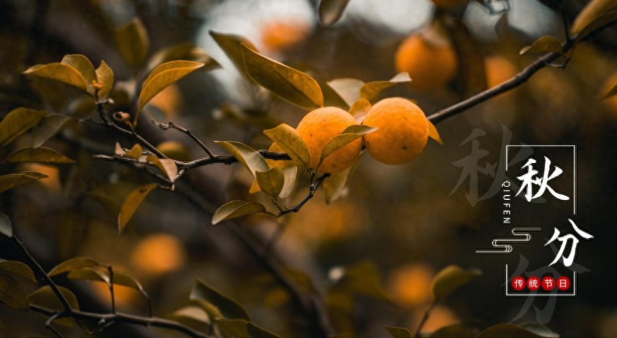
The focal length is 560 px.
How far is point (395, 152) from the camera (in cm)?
33.2
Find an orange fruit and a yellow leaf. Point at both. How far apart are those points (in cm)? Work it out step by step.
Orange fruit: at (323, 133), depth ~ 32.5 cm
Yellow leaf: at (283, 80), depth ~ 34.5 cm
Difference across the image ~ 4.2 cm
Depth difference = 34.5 - 32.5 = 2.0 cm
Total distance = sqrt(difference across the image**2 + depth difference**2) = sqrt(4.2**2 + 2.0**2) = 4.7 cm
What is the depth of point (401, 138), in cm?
32.6
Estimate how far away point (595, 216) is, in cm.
50.6
